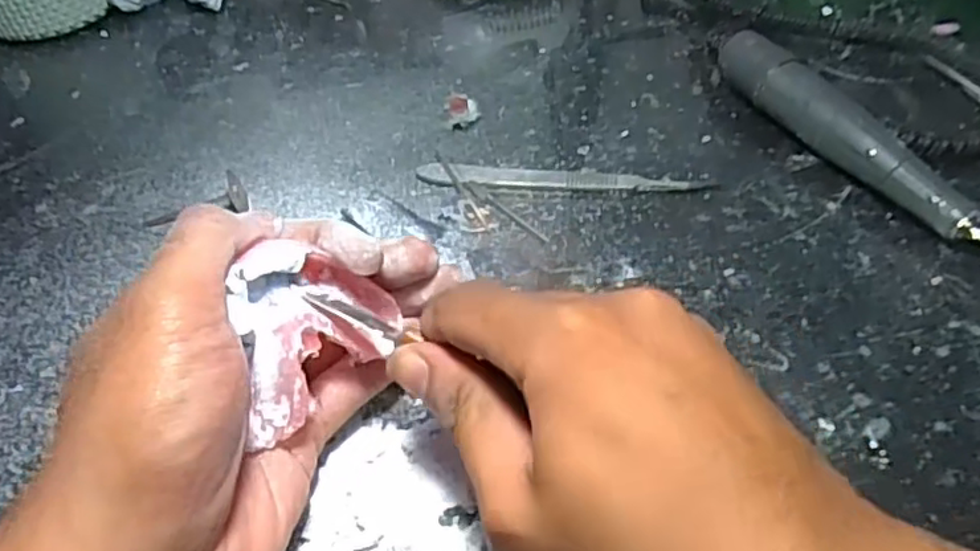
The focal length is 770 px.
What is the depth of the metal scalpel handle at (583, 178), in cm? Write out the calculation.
Edges: (414, 172), (715, 185)
Actual size ≈ 13.8 cm
Apparent size = √((715 − 414)² + (185 − 172)²) = 301 px
Depth = focal length × actual size ÷ apparent size = 770 × 13.8 ÷ 301 = 35.3 cm
